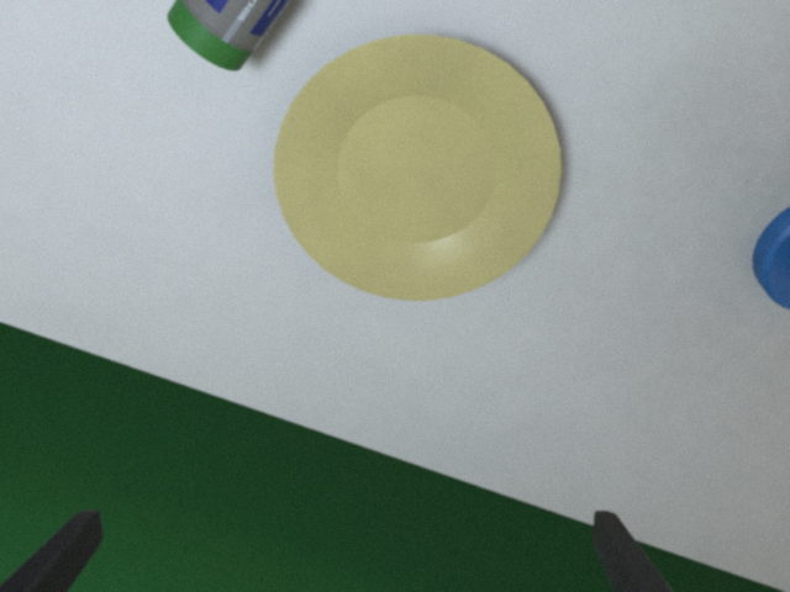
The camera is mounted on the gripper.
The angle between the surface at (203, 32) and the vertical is 86 deg.
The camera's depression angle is 56 deg.
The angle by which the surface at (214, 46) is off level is 16 deg.
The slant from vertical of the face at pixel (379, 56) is 69 deg.
